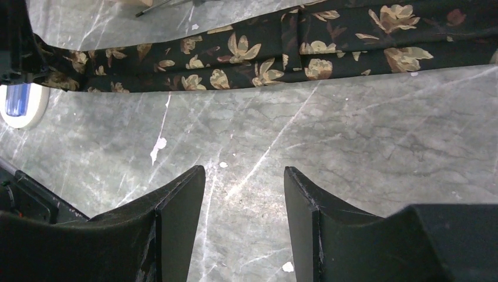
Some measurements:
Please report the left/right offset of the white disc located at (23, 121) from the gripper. From here, 32.8 cm to the left.
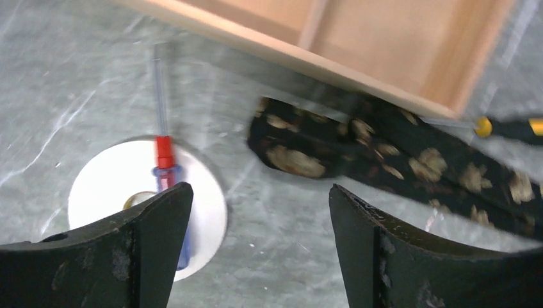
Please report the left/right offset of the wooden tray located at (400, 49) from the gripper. From here, 10.7 cm to the right.
